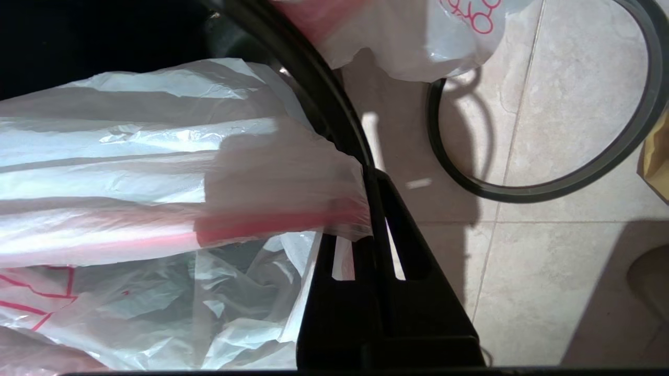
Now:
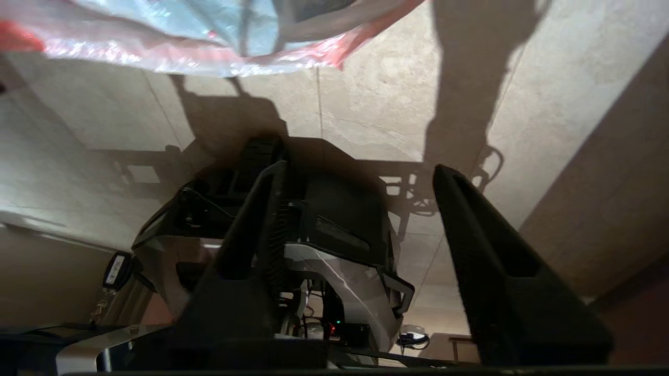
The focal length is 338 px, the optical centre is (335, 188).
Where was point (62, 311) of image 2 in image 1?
out of view
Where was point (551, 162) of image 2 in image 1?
[542, 359]
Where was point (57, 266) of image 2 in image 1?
out of view
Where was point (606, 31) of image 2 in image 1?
[555, 251]
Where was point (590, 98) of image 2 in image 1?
[562, 303]
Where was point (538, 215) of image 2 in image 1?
out of view
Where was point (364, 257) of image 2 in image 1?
out of view
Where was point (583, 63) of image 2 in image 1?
[544, 275]
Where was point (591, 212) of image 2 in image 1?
out of view
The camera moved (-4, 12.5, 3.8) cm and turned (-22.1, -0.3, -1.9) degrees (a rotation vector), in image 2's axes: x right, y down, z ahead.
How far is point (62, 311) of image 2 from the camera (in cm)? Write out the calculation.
In image 1: out of view, so can't triangulate
Depth by eye: about 101.6 cm
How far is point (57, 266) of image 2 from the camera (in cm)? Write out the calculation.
In image 1: out of view, so can't triangulate
Depth by eye: about 107.7 cm
